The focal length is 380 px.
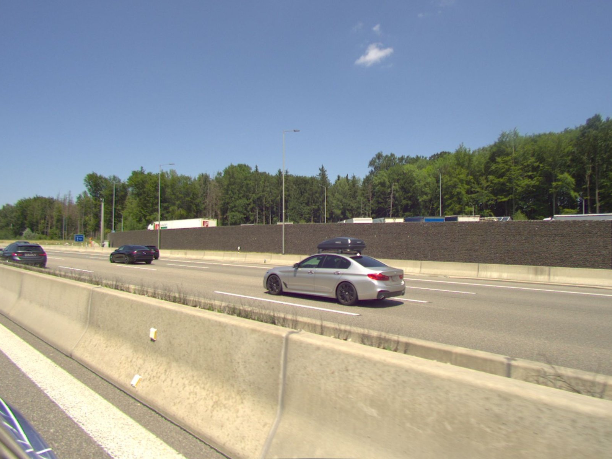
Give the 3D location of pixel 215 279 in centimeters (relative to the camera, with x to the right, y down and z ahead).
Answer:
(-437, 235, 1849)

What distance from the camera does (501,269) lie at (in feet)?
67.1

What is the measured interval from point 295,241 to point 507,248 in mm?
18807

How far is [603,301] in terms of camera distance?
1276 cm

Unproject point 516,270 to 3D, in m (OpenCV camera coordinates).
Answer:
(11.23, 2.11, 20.13)

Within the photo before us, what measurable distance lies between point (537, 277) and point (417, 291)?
1374cm

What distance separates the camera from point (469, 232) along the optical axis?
83.9 feet

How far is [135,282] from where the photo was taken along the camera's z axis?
53.3ft

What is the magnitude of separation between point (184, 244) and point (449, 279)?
45.9 m

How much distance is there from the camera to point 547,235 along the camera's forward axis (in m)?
22.4

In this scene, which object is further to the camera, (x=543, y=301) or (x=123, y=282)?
(x=123, y=282)

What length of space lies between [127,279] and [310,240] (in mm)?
19474

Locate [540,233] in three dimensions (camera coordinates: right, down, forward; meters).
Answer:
(14.12, 0.25, 22.65)

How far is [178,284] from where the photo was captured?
15.8 m

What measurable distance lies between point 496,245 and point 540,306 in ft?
46.9

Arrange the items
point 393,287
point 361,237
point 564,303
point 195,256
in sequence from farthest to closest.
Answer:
point 195,256 → point 361,237 → point 564,303 → point 393,287

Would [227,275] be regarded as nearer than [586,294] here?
No

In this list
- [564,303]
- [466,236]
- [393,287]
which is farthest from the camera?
[466,236]

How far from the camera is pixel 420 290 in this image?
9059mm

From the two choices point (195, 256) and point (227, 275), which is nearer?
point (227, 275)

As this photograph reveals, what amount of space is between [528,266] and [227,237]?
32.0 m

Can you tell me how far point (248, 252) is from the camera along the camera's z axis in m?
41.5

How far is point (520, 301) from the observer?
1243cm
